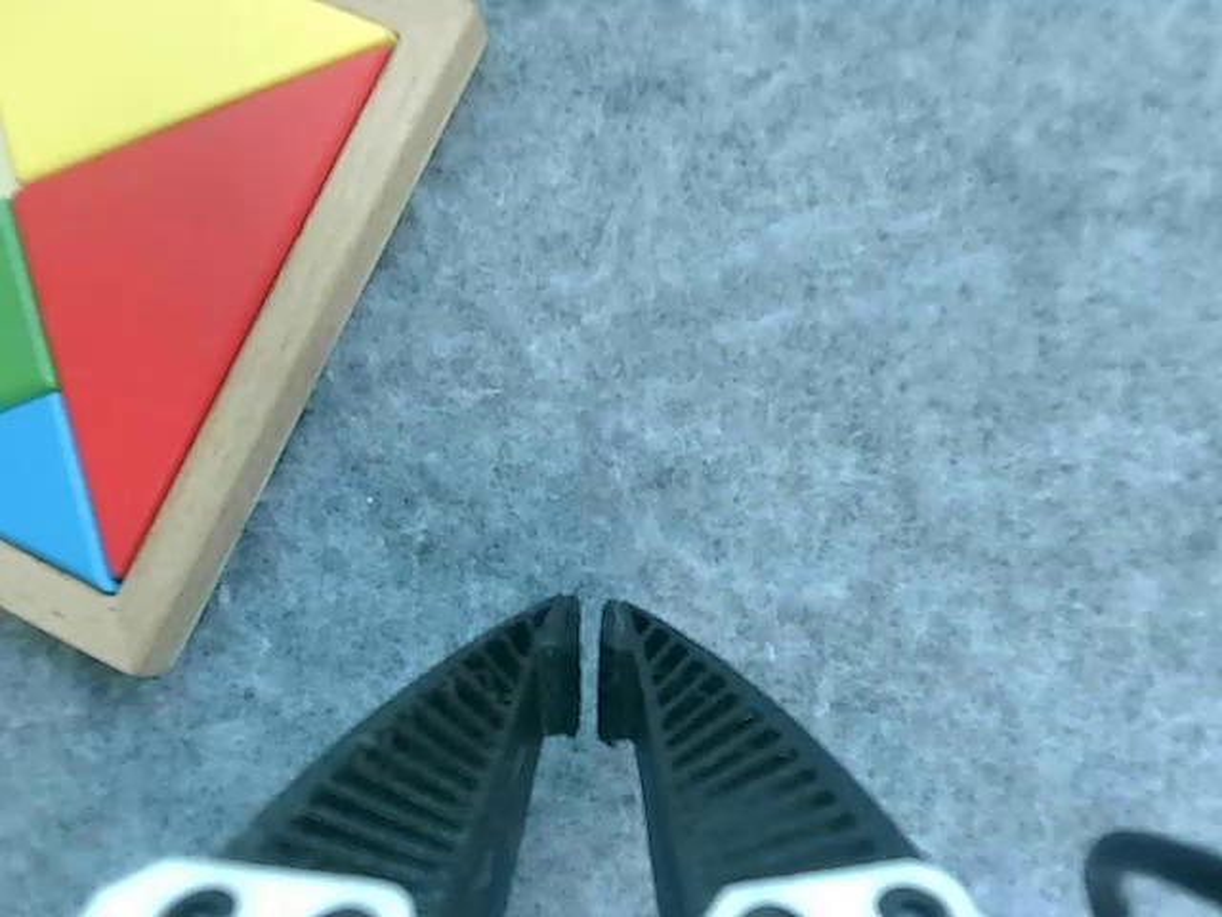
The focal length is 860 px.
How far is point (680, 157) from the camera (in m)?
0.15
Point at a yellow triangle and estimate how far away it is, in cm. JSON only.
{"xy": [100, 75], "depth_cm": 14.5}
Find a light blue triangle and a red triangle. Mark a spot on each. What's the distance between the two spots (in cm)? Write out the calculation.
Light blue triangle: at (48, 520), depth ≈ 13.5 cm
Red triangle: at (159, 239), depth ≈ 14.0 cm
Offset in the image plane ≈ 4.7 cm
Depth offset = 14.0 - 13.5 = 0.5 cm
Straight-line distance = √(offset in the image plane² + depth offset²) = √(4.7² + 0.5²) = 4.7 cm
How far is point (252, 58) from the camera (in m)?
0.14
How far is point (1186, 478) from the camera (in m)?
0.14
